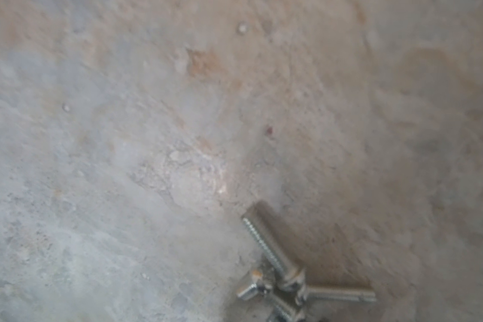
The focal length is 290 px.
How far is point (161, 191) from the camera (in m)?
0.086
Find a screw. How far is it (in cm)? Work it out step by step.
Pixel: (291, 270)
Edges: (243, 214), (298, 286)
Span in pixels = √((298 − 243)² + (286 − 214)²) = 91 px
Physical span ≈ 2.7 cm
Depth = focal length × physical span / span in pixels = 290 × 2.7 / 91 = 8.6 cm
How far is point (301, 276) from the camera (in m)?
0.086
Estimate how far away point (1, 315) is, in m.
0.124
